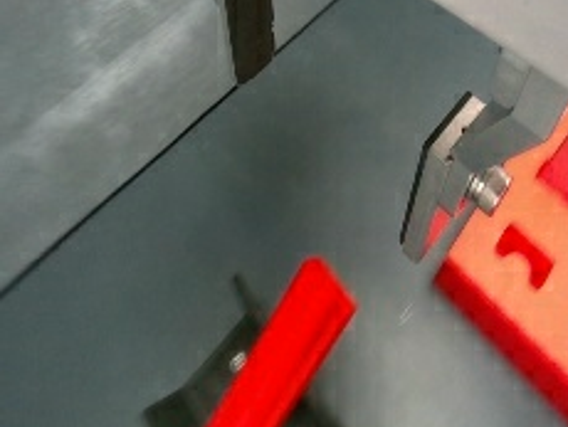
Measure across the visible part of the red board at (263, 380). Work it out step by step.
Actual span ≈ 4.4 cm
Edge pixels: (243, 368), (298, 401)
Span in the image = √((298 − 243)² + (401 − 368)²) = 64 px
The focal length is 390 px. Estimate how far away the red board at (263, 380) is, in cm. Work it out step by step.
Distance from the camera = focal length × actual span ÷ span in the image = 390 × 4.4 ÷ 64 = 26.8 cm
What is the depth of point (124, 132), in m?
0.39
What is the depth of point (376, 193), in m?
0.40
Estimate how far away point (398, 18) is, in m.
0.48
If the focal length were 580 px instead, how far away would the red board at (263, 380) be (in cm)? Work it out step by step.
Distance from the camera = focal length × actual span ÷ span in the image = 580 × 4.4 ÷ 64 = 39.9 cm
